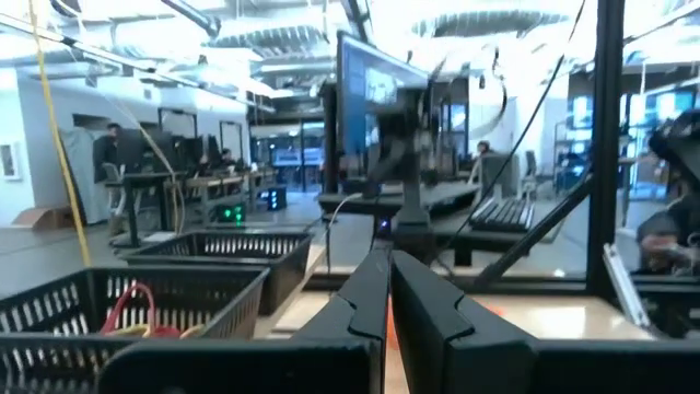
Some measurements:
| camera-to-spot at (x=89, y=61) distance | 4.32 metres |
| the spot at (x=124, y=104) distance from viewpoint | 4.43 metres |
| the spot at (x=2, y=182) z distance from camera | 3.89 metres |
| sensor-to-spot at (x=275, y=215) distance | 4.26 metres |
